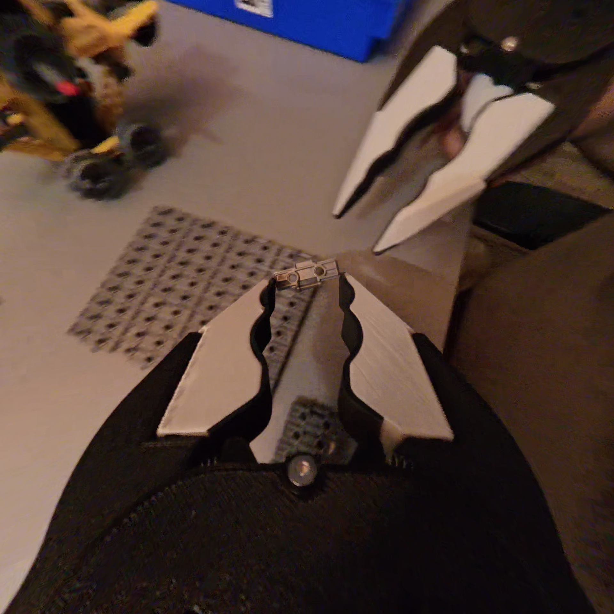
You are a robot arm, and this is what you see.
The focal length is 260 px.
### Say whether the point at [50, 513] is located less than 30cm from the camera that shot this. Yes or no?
Yes

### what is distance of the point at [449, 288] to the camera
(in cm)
The z-distance from the camera to the point at [449, 288] is 21cm.

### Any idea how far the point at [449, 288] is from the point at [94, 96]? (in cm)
As the crow flies, the point at [449, 288] to the point at [94, 96] is 36cm.

